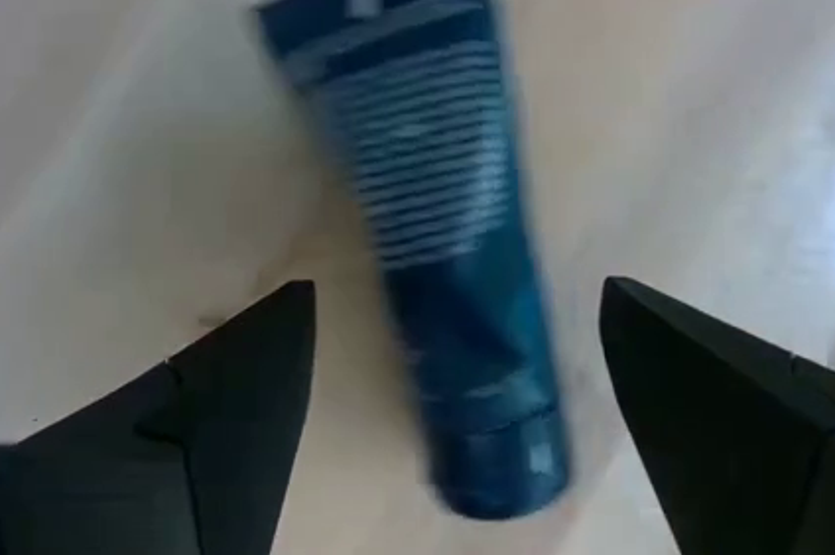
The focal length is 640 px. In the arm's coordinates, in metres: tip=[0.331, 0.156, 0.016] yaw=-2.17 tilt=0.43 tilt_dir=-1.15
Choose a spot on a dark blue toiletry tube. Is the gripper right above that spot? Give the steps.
Dark blue toiletry tube: pixel (383, 34)
Where the gripper would land: (472, 314)
Error right in the image ≈ -0.016 m
Error up in the image ≈ 0.045 m
Image right, in the arm's axes = (cos(yaw), sin(yaw)) = (cos(-2.17), sin(-2.17)) = (-0.564, -0.826)
Image up, in the arm's axes = (-sin(yaw), cos(yaw)) = (0.826, -0.564)
Move = error right × image right + error up × image up = -0.016 × (-0.564, -0.826) + 0.045 × (0.826, -0.564) = (0.046, -0.012) m
Target = tip + move = (0.331, 0.156) + (0.046, -0.012) = (0.377, 0.144) m
Length of the move = √(0.046² + (-0.012)²) = 0.048 m
Lined up (within 0.02 m)? 0.048 ≥ 0.02, so no
